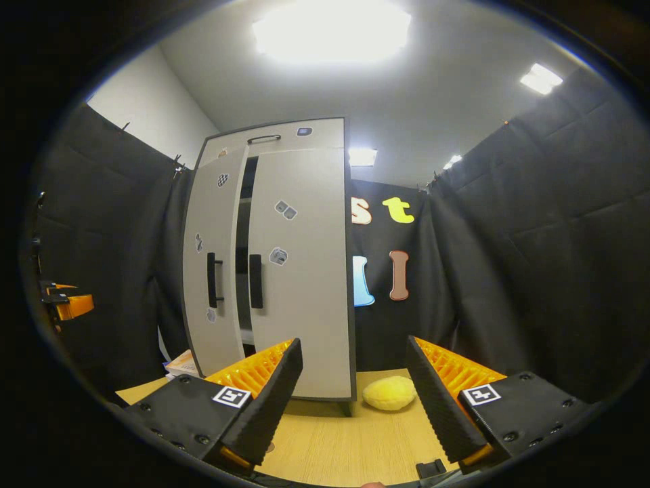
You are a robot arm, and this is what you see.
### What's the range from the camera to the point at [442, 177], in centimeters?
122.3 cm, roughly.

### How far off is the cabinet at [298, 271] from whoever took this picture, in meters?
It's roughly 0.523 m from the lens.

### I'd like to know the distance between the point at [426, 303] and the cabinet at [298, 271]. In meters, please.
Estimated: 0.951 m.

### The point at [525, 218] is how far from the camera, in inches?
Its depth is about 24.0 in.

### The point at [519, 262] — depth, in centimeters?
About 64.8 cm.

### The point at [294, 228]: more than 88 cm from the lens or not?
no

